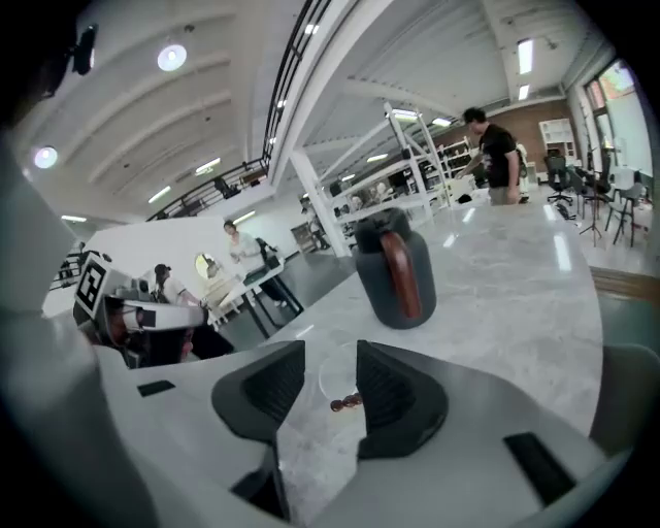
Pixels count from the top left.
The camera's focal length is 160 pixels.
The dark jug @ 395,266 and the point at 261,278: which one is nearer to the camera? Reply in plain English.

Going with the dark jug @ 395,266.

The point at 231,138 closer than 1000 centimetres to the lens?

Yes.

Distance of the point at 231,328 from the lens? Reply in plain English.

It's about 263 centimetres away.

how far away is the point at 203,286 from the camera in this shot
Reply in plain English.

Its depth is about 274 centimetres.

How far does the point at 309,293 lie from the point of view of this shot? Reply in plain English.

About 258 centimetres.

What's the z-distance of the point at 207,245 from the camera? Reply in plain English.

The depth is 289 centimetres.

